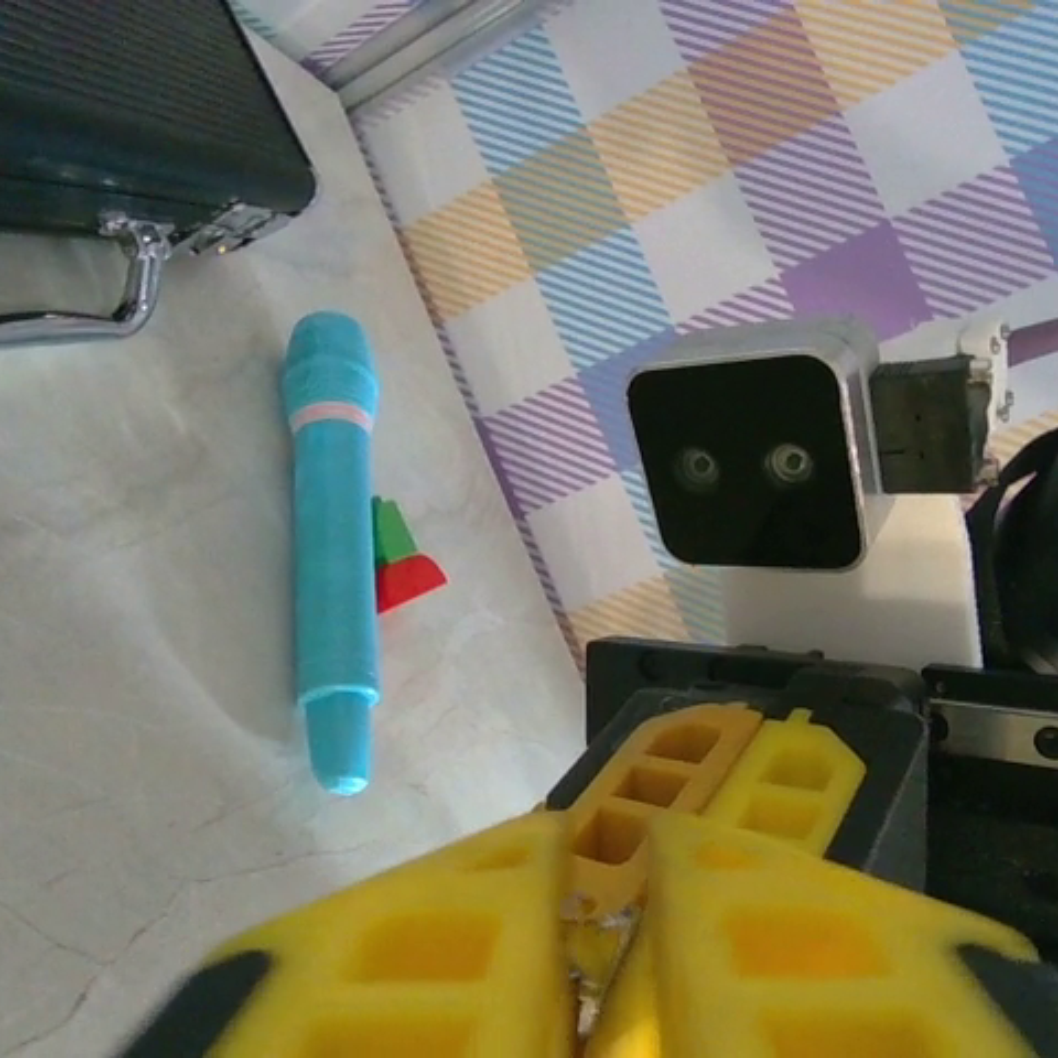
Edge to edge, how wide is the teal marker, in centimetres? Round it. Format: JSON
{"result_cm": 3}
At what distance from the camera does the teal marker appear, in centimetres? Round it. Format: JSON
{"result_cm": 36}
